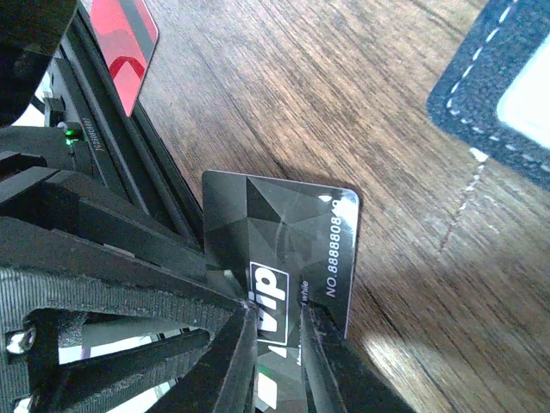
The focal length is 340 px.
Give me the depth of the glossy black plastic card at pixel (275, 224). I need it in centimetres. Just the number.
9.8
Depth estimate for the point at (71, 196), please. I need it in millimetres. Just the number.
106
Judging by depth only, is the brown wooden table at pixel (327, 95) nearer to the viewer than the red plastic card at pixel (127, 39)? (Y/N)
Y
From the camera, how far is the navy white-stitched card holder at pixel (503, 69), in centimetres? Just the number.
5.3
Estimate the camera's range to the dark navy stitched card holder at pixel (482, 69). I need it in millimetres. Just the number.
55
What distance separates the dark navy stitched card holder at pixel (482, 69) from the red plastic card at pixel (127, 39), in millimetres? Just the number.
176
